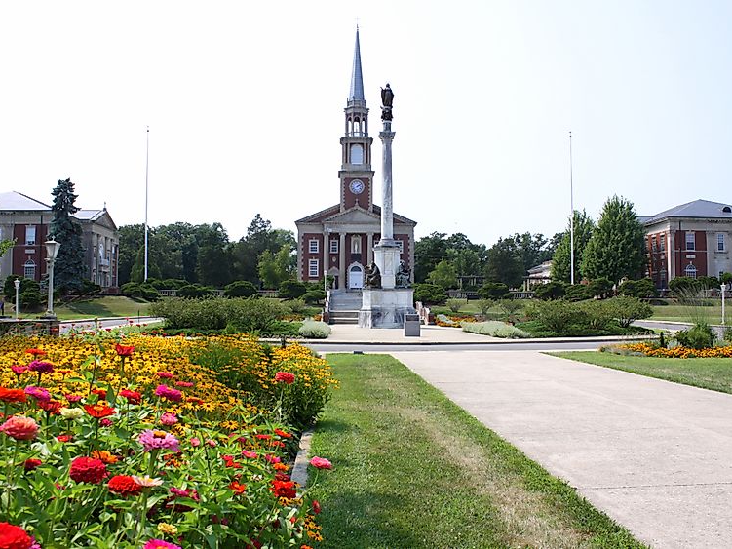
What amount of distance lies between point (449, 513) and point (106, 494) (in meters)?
2.94

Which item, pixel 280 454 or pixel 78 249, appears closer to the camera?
pixel 280 454

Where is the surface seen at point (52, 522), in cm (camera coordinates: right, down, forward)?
(-104, 82, 213)

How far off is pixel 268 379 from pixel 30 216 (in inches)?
2787

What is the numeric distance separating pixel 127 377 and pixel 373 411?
4.49 meters

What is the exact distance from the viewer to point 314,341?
24.5 m

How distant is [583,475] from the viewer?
236 inches

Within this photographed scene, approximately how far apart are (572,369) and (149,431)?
14.0 meters

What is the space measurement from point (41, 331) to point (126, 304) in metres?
39.2

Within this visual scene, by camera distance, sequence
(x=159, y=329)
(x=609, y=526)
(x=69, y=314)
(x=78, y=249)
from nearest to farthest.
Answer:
(x=609, y=526) → (x=159, y=329) → (x=69, y=314) → (x=78, y=249)

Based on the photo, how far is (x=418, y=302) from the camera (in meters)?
46.3

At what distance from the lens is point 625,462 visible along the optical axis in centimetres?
643

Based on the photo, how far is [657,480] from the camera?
5.79 metres

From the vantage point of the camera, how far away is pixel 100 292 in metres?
56.4

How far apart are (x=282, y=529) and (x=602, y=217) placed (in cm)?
7611

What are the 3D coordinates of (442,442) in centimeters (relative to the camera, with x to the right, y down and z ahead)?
(85, 188, 724)

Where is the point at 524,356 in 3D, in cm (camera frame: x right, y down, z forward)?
(465, 239, 1889)

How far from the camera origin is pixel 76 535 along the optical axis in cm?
220

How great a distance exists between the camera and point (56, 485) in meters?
2.48

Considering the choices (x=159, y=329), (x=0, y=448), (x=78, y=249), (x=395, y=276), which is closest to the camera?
(x=0, y=448)

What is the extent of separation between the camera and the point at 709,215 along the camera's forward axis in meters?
74.0

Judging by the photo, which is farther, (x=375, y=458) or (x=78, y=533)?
(x=375, y=458)

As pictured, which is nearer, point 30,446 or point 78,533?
point 78,533
